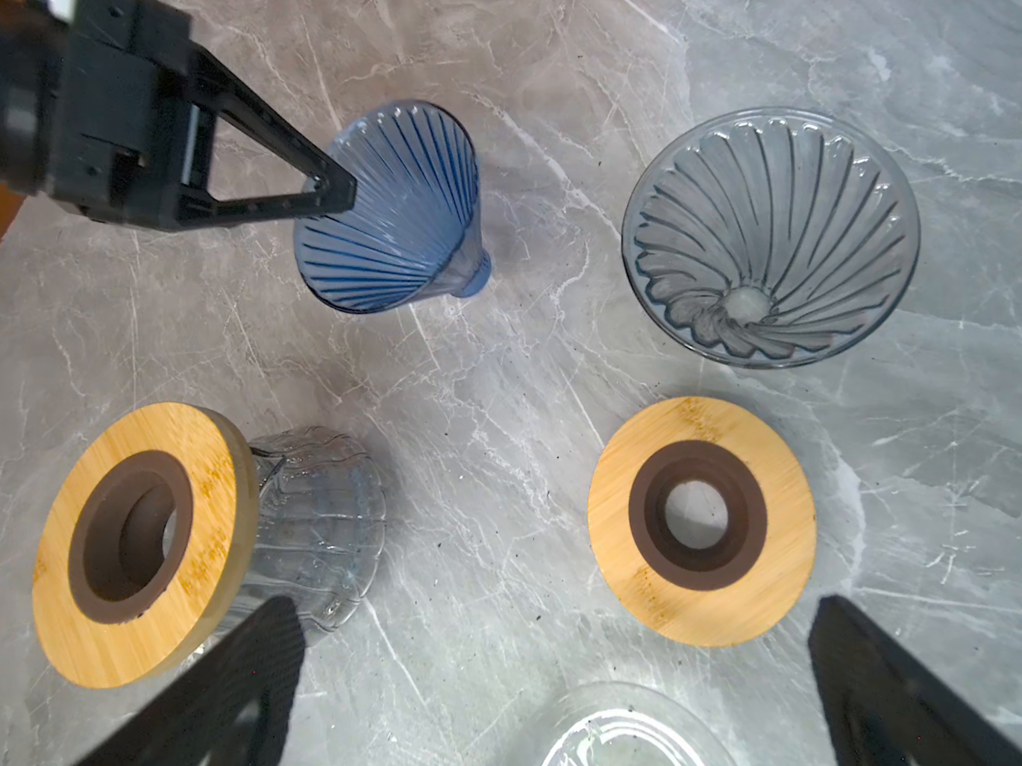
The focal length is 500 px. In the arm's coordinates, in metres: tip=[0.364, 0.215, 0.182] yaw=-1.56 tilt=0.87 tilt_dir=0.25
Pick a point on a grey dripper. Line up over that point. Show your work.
Grey dripper: at (769, 235)
Spot straight below the gripper: (645, 576)
Error right in the image ≈ 0.071 m
Error up in the image ≈ 0.143 m
Image right, in the arm's axes = (cos(yaw), sin(yaw)) = (cos(-1.56), sin(-1.56)) = (0.011, -1.000)
Image up, in the arm's axes = (-sin(yaw), cos(yaw)) = (1.000, 0.011)
Move = error right × image right + error up × image up = 0.071 × (0.011, -1.000) + 0.143 × (1.000, 0.011) = (0.144, -0.069) m
Target = tip + move = (0.364, 0.215) + (0.144, -0.069) = (0.508, 0.146) m
Distance to move = √(0.144² + (-0.069)²) = 0.160 m
Lined up already (within 0.02 m)? 0.160 ≥ 0.02, so no
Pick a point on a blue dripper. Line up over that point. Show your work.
Blue dripper: at (398, 212)
Spot straight below the gripper: (645, 576)
Error right in the image ≈ -0.118 m
Error up in the image ≈ 0.170 m
Image right, in the arm's axes = (cos(yaw), sin(yaw)) = (cos(-1.56), sin(-1.56)) = (0.011, -1.000)
Image up, in the arm's axes = (-sin(yaw), cos(yaw)) = (1.000, 0.011)
Move = error right × image right + error up × image up = -0.118 × (0.011, -1.000) + 0.170 × (1.000, 0.011) = (0.169, 0.120) m
Target = tip + move = (0.364, 0.215) + (0.169, 0.120) = (0.533, 0.335) m
Distance to move = √(0.169² + 0.120²) = 0.207 m
Lined up already (within 0.02 m)? 0.207 ≥ 0.02, so no
